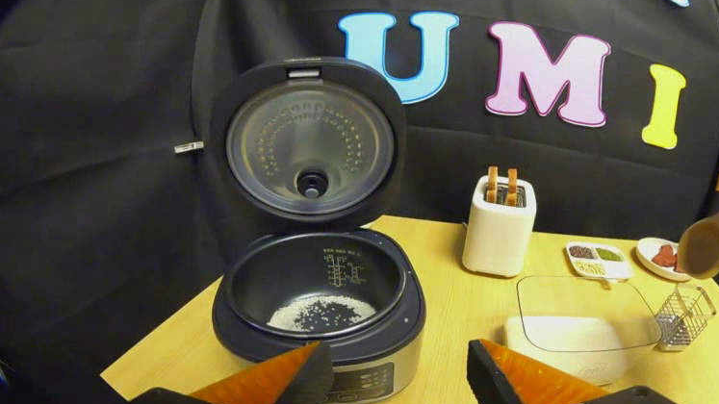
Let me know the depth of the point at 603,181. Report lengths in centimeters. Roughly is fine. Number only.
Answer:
65
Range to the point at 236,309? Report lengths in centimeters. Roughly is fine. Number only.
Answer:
27
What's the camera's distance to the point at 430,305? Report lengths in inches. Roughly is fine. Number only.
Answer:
19
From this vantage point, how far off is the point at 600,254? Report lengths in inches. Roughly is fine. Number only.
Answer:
22
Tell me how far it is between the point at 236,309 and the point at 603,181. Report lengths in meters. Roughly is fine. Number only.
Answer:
0.90
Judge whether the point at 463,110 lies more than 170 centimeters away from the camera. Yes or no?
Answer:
No
